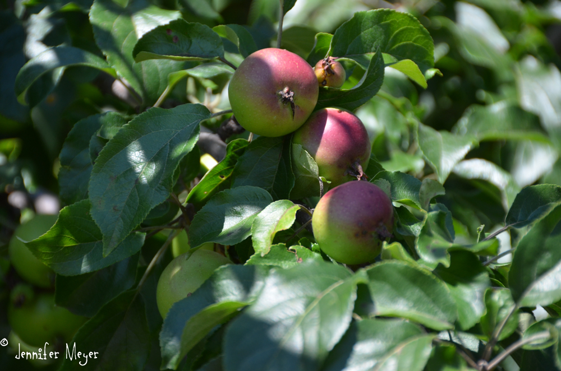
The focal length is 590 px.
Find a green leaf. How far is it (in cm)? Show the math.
Position in the image: (141, 168)
Edge pixels: (104, 254), (185, 104)
Size in the image = √((185 - 104)² + (254 - 104)²) = 170 px
Actual size ≈ 9.8 cm
Distance from the camera = focal length × actual size / size in the image = 590 × 9.8 / 170 = 34.0 cm
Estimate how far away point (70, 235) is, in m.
0.36
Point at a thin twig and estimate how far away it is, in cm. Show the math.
Position in the image: (156, 258)
Edge pixels: (136, 288), (175, 231)
Size in the image = √((175 - 136)² + (288 - 231)²) = 69 px
Actual size ≈ 4.7 cm
Distance from the camera = focal length × actual size / size in the image = 590 × 4.7 / 69 = 40.2 cm
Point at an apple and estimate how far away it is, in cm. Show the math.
Position in the image: (272, 92)
Edge pixels: (238, 121), (307, 63)
Size in the image = √((307 - 238)² + (121 - 63)²) = 90 px
Actual size ≈ 5.3 cm
Distance from the camera = focal length × actual size / size in the image = 590 × 5.3 / 90 = 34.7 cm
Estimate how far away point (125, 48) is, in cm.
43.3
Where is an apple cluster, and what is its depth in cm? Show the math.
Position in the image: (325, 140)
Edge pixels: (261, 49), (379, 253)
Size in the image = √((379 - 261)² + (253 - 49)²) = 236 px
Actual size ≈ 13.6 cm
Distance from the camera = focal length × actual size / size in the image = 590 × 13.6 / 236 = 34.0 cm
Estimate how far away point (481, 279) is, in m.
0.30
